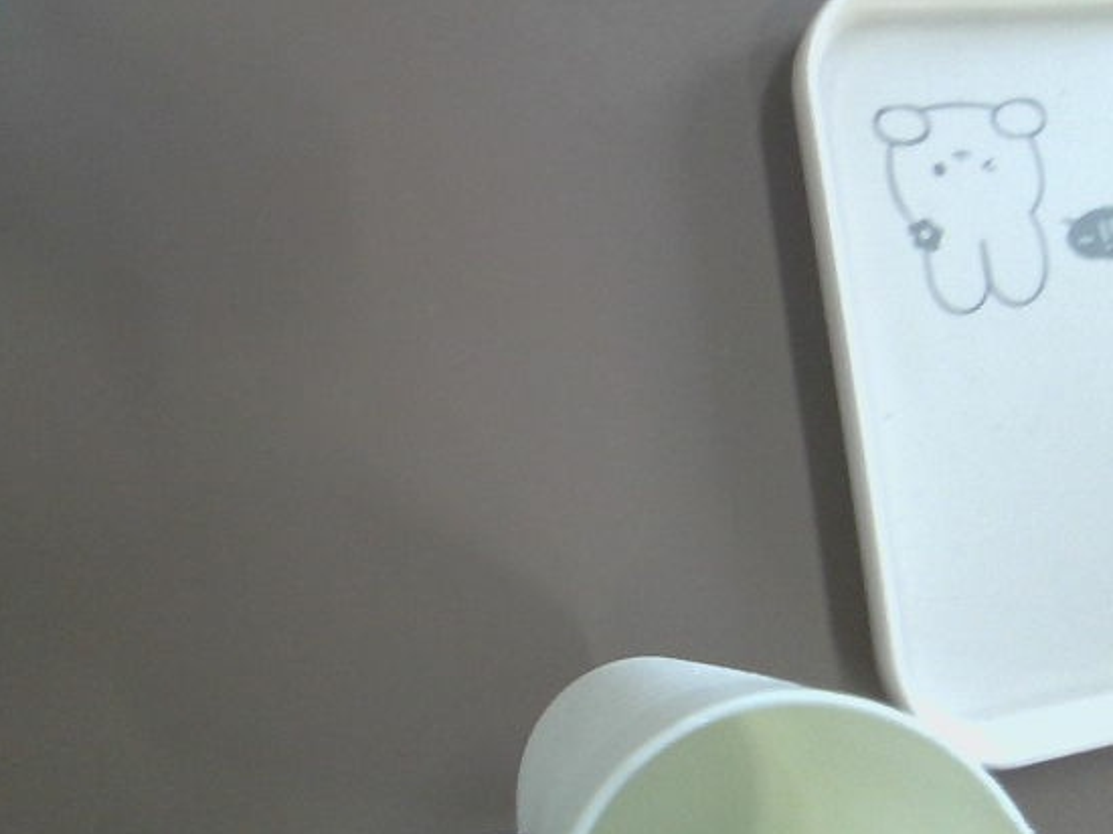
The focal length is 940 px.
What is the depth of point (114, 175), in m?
0.235
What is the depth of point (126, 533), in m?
0.225
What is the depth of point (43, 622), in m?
0.220
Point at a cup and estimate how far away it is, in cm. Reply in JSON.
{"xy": [755, 788], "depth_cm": 21.6}
